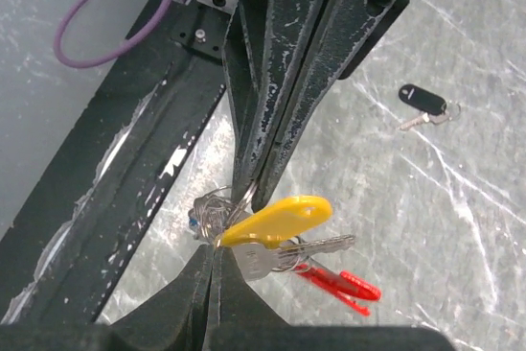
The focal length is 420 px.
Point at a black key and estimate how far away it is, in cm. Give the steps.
Pixel: (421, 99)
Opposite edges: (399, 89), (445, 110)
Apparent size = sqrt((445 - 399)^2 + (110 - 89)^2) = 51 px
Actual size: about 5.0 cm
Depth = focal length * actual size / apparent size = 420 * 5.0 / 51 = 41.2 cm
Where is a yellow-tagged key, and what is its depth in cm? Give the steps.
Pixel: (297, 214)
Opposite edges: (240, 244), (324, 198)
Apparent size = sqrt((324 - 240)^2 + (244 - 198)^2) = 96 px
Actual size: about 3.6 cm
Depth = focal length * actual size / apparent size = 420 * 3.6 / 96 = 15.8 cm
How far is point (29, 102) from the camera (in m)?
0.436
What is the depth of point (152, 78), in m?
0.438
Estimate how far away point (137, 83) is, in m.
0.436
